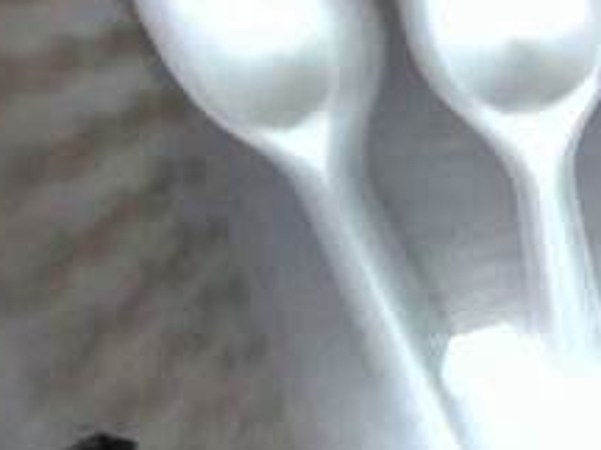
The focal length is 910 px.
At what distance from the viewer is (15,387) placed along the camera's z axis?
0.227m

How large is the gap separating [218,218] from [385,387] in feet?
0.176

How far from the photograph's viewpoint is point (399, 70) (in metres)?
0.185

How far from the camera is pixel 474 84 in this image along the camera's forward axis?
176 millimetres

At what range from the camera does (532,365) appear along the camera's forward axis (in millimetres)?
198

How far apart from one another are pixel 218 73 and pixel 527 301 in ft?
0.267

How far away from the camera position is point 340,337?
20.5 cm

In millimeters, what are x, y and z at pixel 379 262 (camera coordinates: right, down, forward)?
(18, 8, 197)

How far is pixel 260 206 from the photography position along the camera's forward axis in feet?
0.656

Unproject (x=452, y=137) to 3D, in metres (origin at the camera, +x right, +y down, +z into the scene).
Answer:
(0.032, -0.018, 0.187)

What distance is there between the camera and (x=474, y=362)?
0.658 feet

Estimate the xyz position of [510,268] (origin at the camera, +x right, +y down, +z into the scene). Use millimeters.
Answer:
(46, 9, 193)

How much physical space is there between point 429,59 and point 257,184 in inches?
1.86

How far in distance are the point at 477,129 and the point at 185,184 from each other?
0.213ft

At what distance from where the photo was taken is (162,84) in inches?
7.76

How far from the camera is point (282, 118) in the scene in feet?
0.586
